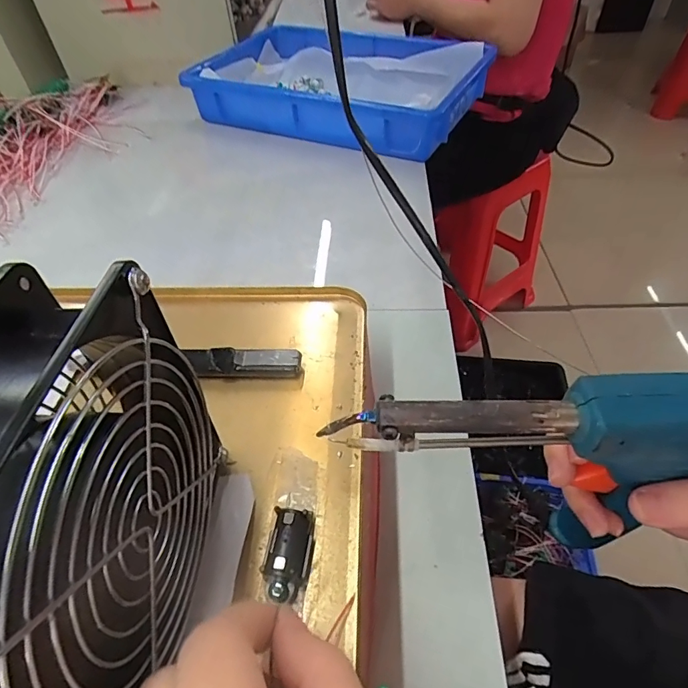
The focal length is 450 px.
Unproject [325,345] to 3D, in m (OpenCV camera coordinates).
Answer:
(-0.011, 0.001, 0.269)

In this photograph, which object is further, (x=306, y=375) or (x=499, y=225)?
(x=499, y=225)

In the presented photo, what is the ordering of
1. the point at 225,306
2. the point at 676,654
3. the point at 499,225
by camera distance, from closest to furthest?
the point at 225,306
the point at 676,654
the point at 499,225

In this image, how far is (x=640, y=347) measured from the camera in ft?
5.006

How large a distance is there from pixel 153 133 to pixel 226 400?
0.538 meters

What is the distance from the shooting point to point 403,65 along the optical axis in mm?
659

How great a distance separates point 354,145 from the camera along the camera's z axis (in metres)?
0.563

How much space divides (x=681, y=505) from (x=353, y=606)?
0.146m

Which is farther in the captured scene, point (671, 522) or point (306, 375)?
point (306, 375)

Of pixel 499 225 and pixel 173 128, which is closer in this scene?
pixel 173 128

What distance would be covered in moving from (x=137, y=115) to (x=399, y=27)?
543 mm

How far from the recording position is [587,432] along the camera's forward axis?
176mm

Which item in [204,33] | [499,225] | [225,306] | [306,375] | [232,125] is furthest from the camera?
[499,225]

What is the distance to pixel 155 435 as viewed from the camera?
175 mm

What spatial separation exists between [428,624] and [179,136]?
64.0 cm

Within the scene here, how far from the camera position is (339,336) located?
27.3 centimetres

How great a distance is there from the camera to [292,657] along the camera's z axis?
5.44 inches

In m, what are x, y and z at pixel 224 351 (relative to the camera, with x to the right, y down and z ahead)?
(-0.068, 0.004, 0.258)

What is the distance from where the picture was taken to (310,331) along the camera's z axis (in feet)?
0.916

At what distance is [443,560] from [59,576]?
197 mm

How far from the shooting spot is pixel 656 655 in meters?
0.345

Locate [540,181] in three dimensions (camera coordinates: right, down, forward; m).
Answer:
(0.489, -0.405, 1.127)

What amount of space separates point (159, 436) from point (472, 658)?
18.4 cm
